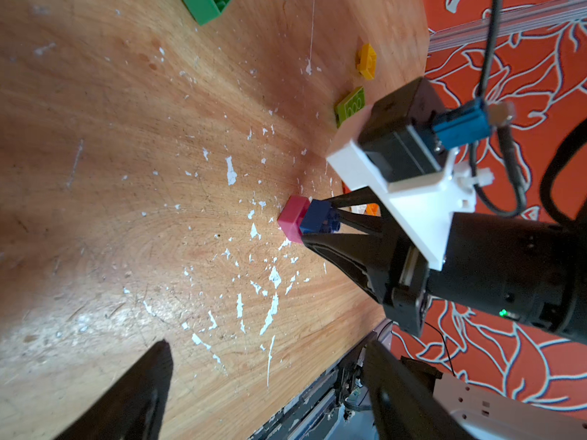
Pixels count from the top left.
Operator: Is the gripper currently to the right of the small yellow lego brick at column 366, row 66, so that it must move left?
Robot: nope
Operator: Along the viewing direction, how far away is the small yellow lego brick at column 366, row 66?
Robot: 0.323m
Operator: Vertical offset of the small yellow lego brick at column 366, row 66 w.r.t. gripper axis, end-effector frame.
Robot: up 0.102m
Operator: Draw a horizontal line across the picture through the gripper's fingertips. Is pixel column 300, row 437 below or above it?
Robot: below
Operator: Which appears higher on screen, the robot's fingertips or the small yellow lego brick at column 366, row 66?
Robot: the small yellow lego brick at column 366, row 66
